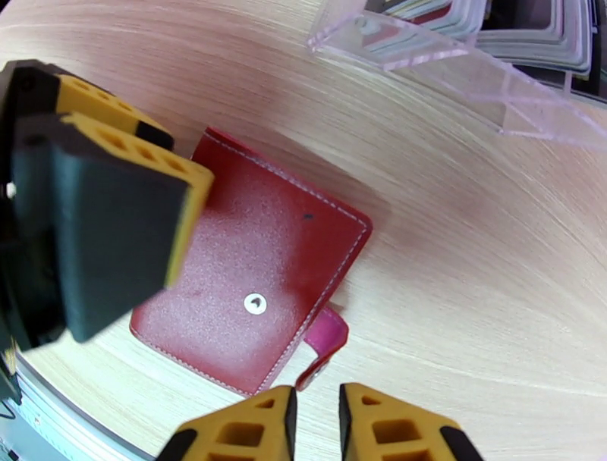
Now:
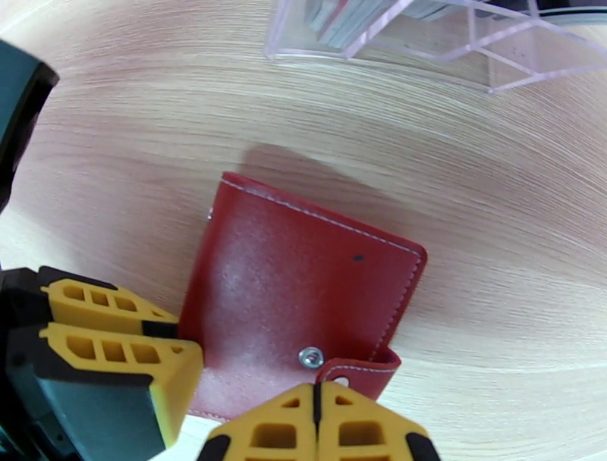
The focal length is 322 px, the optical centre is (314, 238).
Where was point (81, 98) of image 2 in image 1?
[108, 40]
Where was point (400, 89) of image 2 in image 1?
[423, 110]
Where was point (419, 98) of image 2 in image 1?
[437, 122]
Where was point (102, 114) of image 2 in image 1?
[128, 61]
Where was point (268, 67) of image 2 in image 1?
[307, 57]
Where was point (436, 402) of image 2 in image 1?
[391, 386]
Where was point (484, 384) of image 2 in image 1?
[435, 378]
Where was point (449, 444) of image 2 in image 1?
hidden
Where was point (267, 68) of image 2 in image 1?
[307, 58]
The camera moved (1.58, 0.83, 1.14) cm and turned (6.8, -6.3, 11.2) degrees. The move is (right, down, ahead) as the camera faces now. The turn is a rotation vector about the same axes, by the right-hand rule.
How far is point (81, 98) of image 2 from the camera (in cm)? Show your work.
Same point in image 1: (108, 40)
Lens distortion: too large to triangulate
Depth: about 12.4 cm
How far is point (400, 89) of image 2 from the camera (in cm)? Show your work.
Same point in image 1: (423, 110)
Lens distortion: too large to triangulate
Depth: about 10.9 cm
